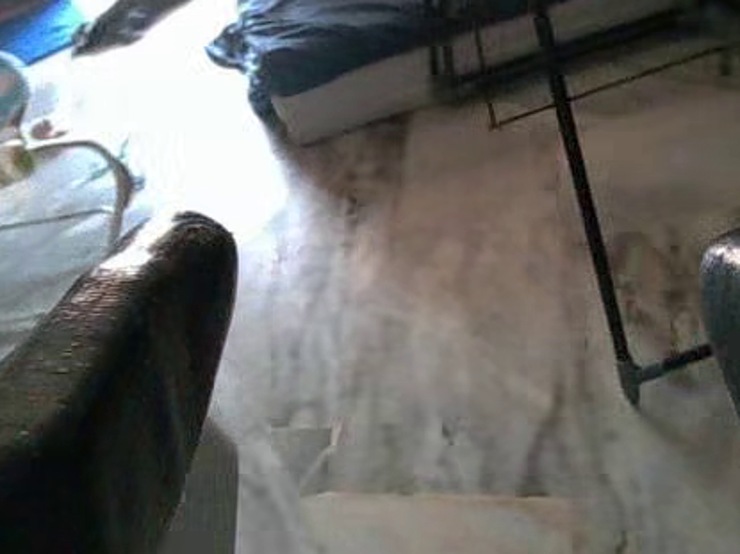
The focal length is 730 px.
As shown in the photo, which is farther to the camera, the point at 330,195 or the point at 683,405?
the point at 330,195

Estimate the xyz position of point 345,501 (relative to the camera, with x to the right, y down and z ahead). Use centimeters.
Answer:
(-3.1, 27.9, 93.4)

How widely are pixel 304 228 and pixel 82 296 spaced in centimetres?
125.0

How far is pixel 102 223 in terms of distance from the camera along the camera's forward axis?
1.473 meters

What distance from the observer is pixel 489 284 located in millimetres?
1118

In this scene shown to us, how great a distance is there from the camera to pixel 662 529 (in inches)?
31.96

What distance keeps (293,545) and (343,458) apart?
0.400ft

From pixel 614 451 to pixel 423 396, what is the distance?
0.262 m

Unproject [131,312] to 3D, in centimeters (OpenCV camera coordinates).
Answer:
(-2.3, 0.3, 7.3)

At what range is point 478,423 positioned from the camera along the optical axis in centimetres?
96.0

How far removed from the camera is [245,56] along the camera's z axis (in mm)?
1832

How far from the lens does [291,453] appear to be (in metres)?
1.001

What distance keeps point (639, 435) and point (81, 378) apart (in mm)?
917

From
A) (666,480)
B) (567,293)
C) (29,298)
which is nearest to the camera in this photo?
(666,480)

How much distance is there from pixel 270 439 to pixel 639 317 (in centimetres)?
54.0

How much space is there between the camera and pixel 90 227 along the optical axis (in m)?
1.474

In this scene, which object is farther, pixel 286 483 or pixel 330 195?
pixel 330 195

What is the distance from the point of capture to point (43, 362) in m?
0.067

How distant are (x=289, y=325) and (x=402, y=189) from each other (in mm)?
343

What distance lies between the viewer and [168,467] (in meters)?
0.081

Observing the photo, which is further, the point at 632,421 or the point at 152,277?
the point at 632,421

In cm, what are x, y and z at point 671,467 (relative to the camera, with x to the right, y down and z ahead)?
(35.6, 22.5, 85.3)

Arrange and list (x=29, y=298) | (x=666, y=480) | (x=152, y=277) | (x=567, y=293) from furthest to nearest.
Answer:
(x=29, y=298) → (x=567, y=293) → (x=666, y=480) → (x=152, y=277)
